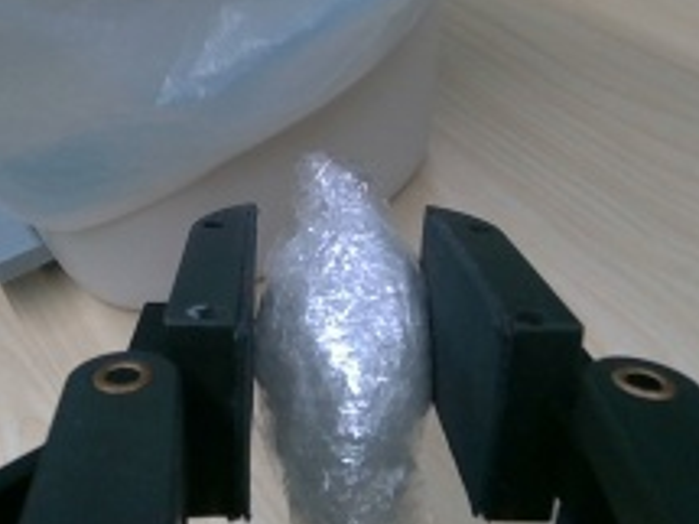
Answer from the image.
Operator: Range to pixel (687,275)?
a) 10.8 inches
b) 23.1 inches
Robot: a
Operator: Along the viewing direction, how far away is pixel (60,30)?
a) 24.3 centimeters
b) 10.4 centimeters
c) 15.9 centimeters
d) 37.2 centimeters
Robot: c
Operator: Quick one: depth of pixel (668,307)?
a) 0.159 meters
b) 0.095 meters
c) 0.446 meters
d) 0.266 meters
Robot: d
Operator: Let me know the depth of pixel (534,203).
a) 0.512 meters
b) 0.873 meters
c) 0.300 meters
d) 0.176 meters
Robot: c
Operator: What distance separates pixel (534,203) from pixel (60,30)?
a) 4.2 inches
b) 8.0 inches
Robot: b
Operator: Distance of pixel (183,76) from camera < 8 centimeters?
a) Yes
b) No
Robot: b
